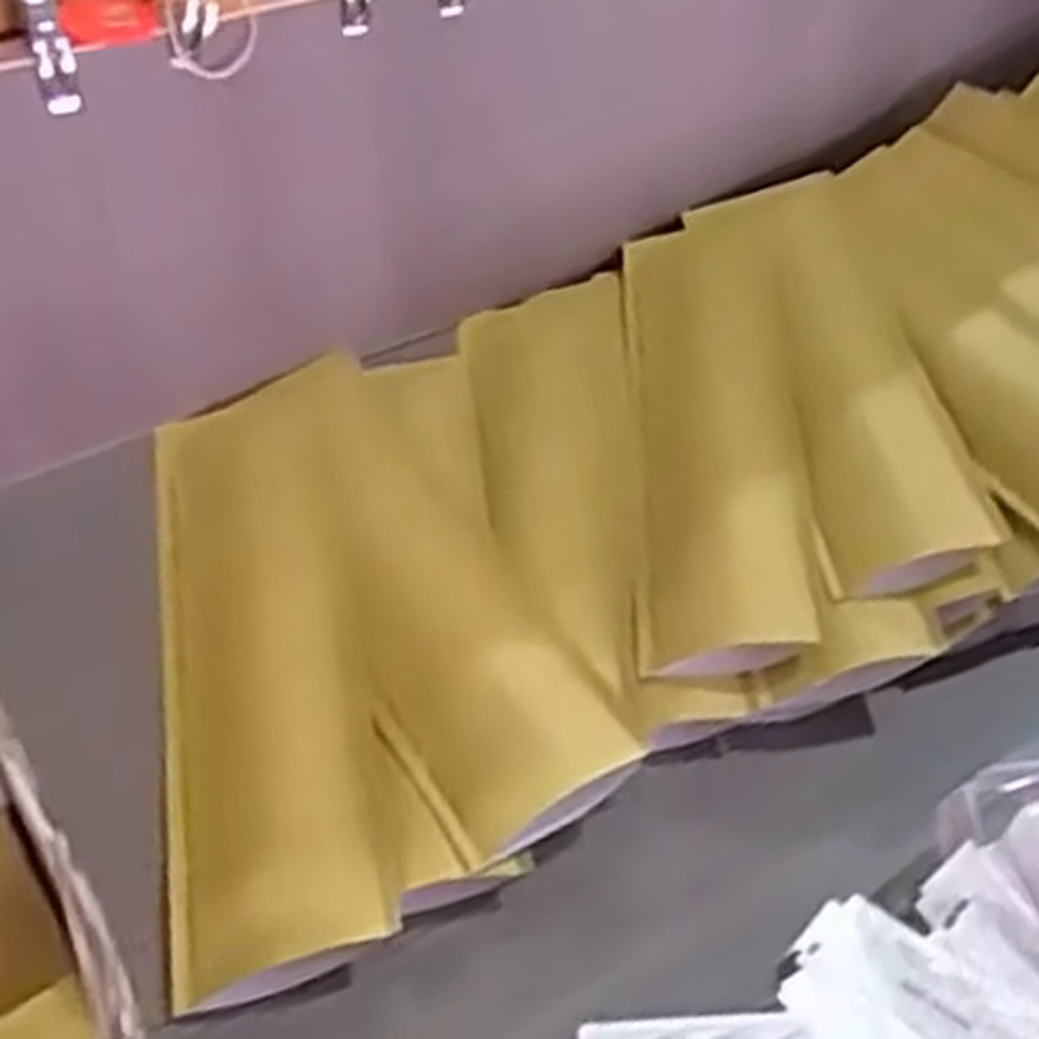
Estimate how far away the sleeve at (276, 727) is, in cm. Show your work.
Opposite edges: (234, 401), (284, 986)
Physical size ≈ 23.7 cm
Apparent size = √((284 - 234)² + (986 - 401)²) = 587 px
Focal length ≈ 1420 px
Depth = focal length · physical size / apparent size = 1420 · 23.7 / 587 = 57.3 cm
